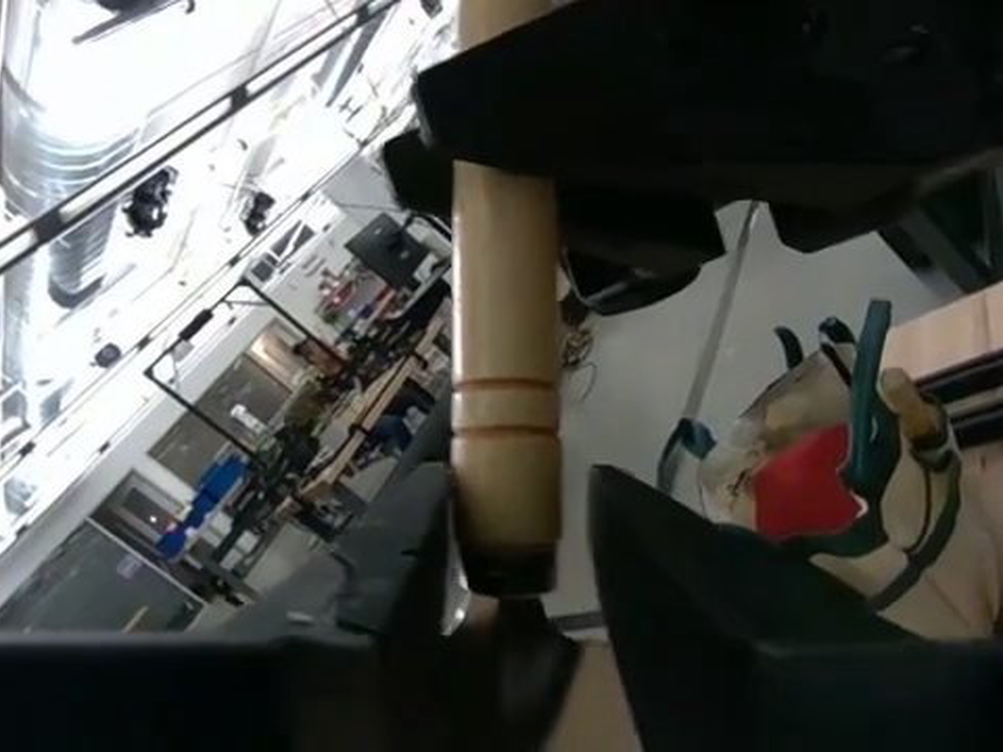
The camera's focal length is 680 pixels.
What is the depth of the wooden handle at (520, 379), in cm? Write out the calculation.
True span ≈ 1.5 cm
Endpoints: (454, 379), (556, 379)
Apparent span = 556 − 454 = 102 px
Depth = focal length × true span ÷ apparent span = 680 × 1.5 ÷ 102 = 10.0 cm
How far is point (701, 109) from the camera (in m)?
0.10
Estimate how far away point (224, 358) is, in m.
4.48
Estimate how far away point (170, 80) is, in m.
3.40
